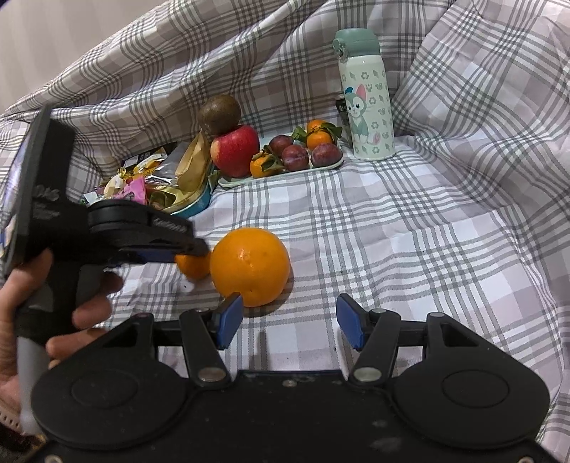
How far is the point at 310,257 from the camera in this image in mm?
256

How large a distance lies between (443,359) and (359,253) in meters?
0.191

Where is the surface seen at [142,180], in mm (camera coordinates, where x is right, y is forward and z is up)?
(-234, 365, 83)

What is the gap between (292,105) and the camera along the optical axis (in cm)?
41.6

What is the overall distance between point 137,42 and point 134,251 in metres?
0.366

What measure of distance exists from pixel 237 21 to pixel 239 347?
0.456 m

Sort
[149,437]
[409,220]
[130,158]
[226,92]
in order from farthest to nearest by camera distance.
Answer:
[130,158] → [226,92] → [409,220] → [149,437]

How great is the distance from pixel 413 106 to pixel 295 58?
0.188 metres

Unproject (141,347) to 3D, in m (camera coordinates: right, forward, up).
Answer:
(-0.043, 0.063, -0.033)

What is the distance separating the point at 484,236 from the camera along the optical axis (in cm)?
21.3

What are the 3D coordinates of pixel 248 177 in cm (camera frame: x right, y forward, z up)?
(-6.4, 39.0, 8.5)

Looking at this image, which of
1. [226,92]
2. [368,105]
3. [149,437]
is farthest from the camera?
[226,92]

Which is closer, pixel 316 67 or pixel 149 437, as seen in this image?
pixel 149 437

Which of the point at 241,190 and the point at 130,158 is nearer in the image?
the point at 241,190

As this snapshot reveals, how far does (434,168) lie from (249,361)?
31.5 cm

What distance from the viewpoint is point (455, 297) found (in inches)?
7.42

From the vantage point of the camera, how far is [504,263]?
18.4 centimetres

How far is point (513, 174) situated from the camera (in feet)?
0.597

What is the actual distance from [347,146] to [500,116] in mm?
228

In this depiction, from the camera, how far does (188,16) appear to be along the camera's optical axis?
28.2 centimetres

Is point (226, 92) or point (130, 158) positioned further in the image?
point (130, 158)

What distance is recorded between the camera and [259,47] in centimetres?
33.3

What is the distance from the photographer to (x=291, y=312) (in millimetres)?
219
